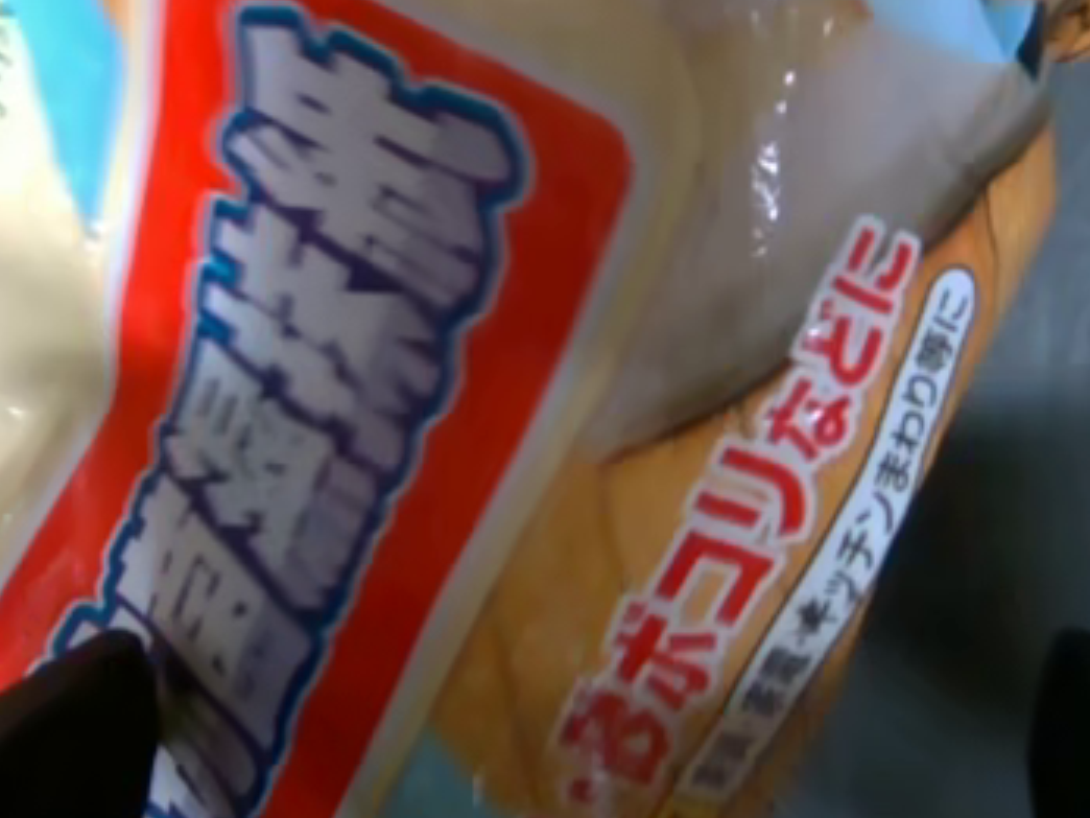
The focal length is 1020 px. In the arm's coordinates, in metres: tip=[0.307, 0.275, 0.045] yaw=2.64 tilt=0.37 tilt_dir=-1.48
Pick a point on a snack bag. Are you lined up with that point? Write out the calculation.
Snack bag: at (430, 158)
Going straight down, the gripper lands at: (567, 688)
Error right in the picture ≈ -0.009 m
Error up in the picture ≈ 0.049 m
Picture right, in the arm's axes = (cos(yaw), sin(yaw)) = (cos(2.64), sin(2.64)) = (-0.877, 0.481)
Picture up, in the arm's axes = (-sin(yaw), cos(yaw)) = (-0.481, -0.877)
Move = error right × picture right + error up × picture up = -0.009 × (-0.877, 0.481) + 0.049 × (-0.481, -0.877) = (-0.016, -0.047) m
Goal = tip + move = (0.307, 0.275) + (-0.016, -0.047) = (0.291, 0.228) m
Length of the move = √((-0.016)² + (-0.047)²) = 0.050 m
Lined up (within 0.02 m)? 0.050 ≥ 0.02, so no
